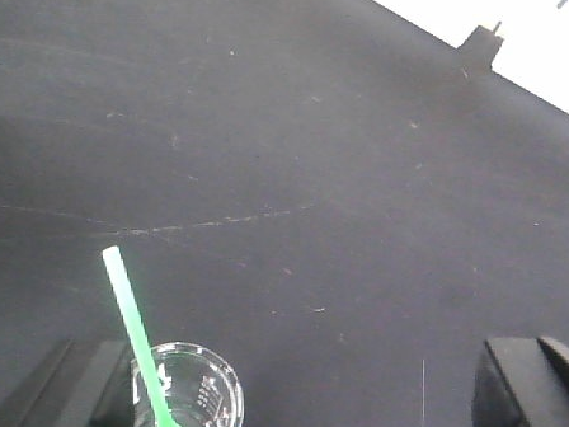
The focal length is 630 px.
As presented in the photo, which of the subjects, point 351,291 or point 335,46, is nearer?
point 351,291

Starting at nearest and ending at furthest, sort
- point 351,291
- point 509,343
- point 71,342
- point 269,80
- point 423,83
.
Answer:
point 509,343, point 71,342, point 351,291, point 269,80, point 423,83

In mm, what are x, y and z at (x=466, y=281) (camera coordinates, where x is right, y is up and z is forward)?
(110, -41, 377)

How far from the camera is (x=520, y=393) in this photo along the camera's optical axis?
9.5cm

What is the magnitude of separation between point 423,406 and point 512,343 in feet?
0.765

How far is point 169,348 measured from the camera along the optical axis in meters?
0.273

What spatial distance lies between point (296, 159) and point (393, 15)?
18.6cm

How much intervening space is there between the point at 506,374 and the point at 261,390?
0.227 m

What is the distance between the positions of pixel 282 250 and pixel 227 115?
109 millimetres

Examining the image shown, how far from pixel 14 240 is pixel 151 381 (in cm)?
13.8

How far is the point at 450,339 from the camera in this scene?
35.1 cm

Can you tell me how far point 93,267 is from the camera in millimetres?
334

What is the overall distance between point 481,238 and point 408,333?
93 mm

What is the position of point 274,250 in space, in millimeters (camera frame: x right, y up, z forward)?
(-6, -22, 362)

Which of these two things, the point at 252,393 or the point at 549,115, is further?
the point at 549,115

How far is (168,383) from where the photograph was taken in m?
0.272

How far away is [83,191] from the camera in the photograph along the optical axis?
360mm

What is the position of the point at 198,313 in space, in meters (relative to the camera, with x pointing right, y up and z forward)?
(-0.045, -0.052, 0.330)

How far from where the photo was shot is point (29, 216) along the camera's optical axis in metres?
0.344

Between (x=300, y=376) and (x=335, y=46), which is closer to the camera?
(x=300, y=376)

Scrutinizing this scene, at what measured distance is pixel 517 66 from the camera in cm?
46.9

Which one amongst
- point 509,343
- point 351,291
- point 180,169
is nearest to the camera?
point 509,343

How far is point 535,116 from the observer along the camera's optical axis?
19.02 inches
